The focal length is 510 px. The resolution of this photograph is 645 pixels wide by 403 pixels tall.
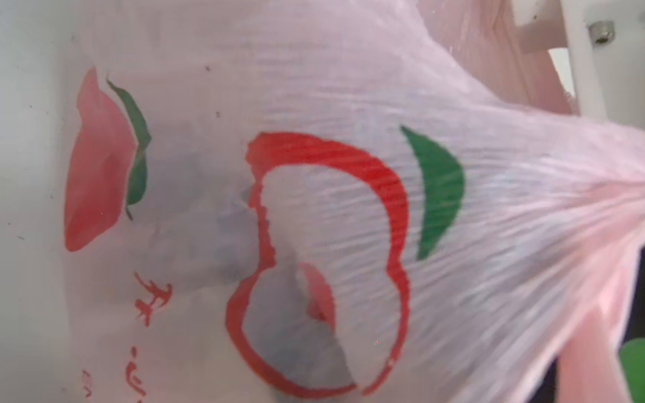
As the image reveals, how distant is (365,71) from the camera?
10.4 centimetres

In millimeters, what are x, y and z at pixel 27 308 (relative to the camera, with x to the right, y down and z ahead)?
(-99, 34, 188)

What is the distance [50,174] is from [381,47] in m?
0.153

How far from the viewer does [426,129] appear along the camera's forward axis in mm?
95

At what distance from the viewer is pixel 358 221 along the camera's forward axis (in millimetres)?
97

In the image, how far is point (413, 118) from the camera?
0.097 m

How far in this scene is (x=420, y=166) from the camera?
0.093 meters

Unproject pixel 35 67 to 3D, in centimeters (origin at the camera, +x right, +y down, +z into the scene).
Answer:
(-11.0, -4.9, 21.9)

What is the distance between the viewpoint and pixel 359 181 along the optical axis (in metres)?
0.098

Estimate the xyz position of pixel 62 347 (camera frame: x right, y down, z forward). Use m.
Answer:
(-0.088, 0.047, 0.189)

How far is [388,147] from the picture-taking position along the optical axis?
9.7 cm

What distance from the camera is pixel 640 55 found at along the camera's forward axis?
0.162 meters

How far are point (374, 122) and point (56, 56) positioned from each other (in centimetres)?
17.5

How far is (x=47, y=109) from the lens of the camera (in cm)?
21.5
